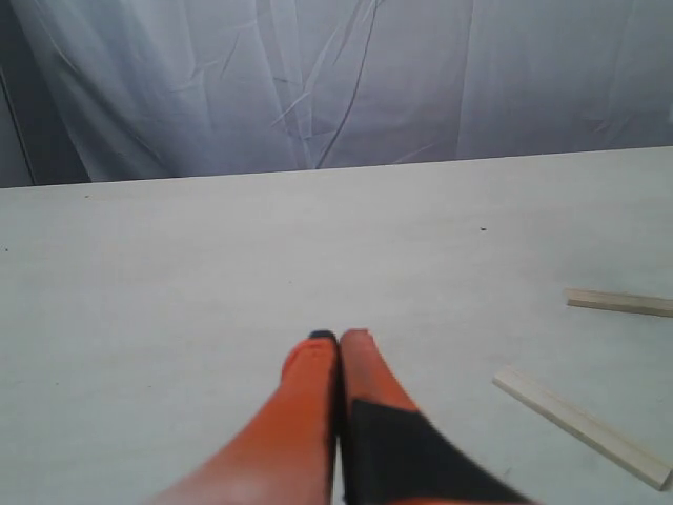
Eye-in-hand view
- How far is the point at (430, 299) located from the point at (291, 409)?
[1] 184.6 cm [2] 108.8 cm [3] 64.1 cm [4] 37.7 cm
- 4
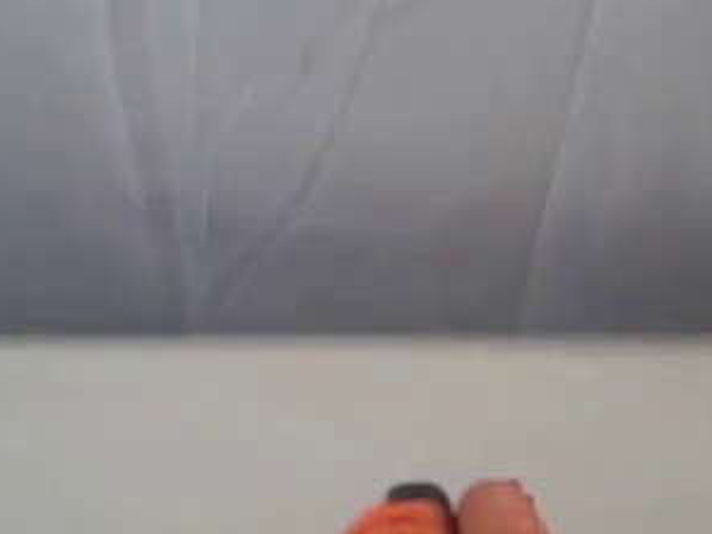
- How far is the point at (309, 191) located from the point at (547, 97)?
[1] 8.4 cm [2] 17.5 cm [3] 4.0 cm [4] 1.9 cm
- 2
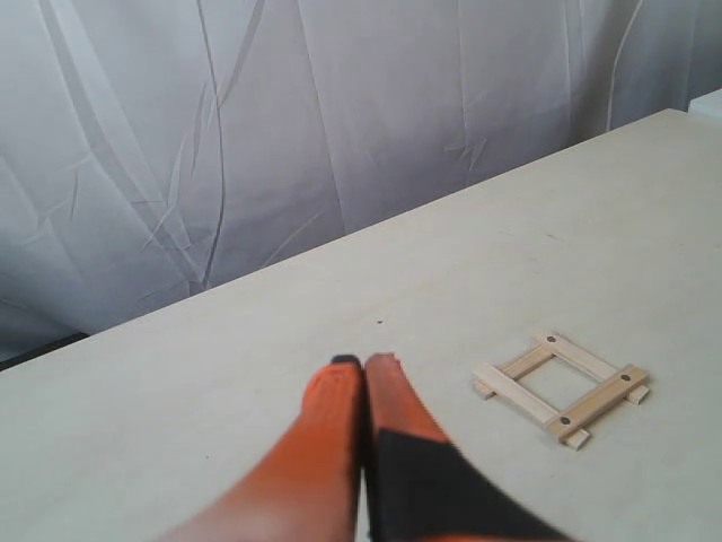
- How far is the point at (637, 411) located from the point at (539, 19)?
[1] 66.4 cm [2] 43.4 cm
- 1
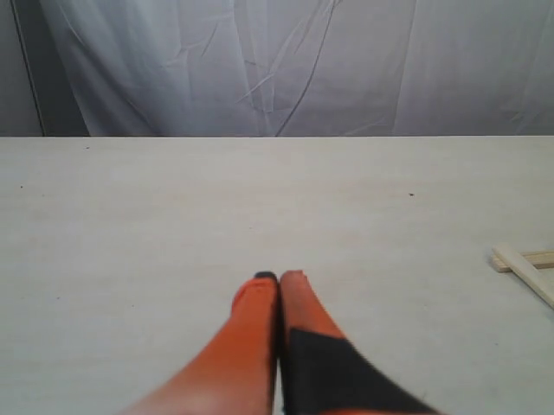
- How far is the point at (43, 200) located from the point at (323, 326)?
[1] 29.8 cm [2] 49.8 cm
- 2
